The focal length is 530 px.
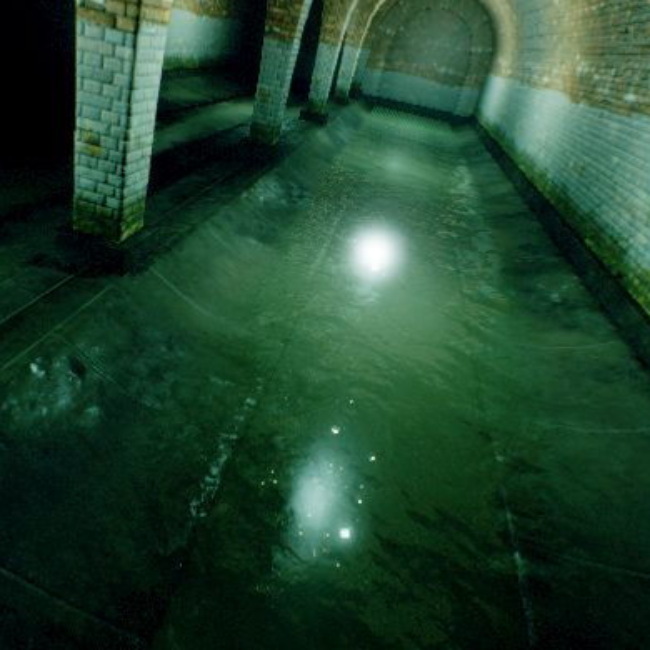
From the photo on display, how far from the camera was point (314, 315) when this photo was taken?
5.34m

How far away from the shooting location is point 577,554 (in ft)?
11.1

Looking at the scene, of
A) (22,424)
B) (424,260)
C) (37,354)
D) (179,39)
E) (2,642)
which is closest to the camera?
(2,642)

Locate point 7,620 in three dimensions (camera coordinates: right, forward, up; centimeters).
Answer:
(-129, 217, -118)

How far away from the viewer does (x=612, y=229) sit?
6600 millimetres

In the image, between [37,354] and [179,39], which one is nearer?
[37,354]

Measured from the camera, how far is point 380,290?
6.24m

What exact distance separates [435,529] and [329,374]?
1496 millimetres

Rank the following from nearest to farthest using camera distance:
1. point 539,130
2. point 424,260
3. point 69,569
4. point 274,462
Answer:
point 69,569
point 274,462
point 424,260
point 539,130

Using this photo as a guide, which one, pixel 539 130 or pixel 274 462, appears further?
pixel 539 130

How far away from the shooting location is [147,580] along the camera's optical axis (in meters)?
2.52

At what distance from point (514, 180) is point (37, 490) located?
35.9ft

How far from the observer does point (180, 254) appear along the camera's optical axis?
480 cm

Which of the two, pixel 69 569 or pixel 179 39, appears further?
pixel 179 39

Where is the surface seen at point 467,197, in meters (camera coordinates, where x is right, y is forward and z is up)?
(2.76, 10.69, 2.57)

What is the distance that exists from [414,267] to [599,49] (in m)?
4.78

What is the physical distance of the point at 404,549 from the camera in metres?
3.26

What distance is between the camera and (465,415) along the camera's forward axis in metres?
4.54

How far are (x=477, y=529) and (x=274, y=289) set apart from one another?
277 cm

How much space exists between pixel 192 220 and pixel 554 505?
400 centimetres

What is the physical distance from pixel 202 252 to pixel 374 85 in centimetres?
1879

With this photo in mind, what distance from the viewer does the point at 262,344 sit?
442 centimetres

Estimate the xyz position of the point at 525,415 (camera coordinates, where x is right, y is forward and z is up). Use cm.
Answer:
(153, 449, -67)
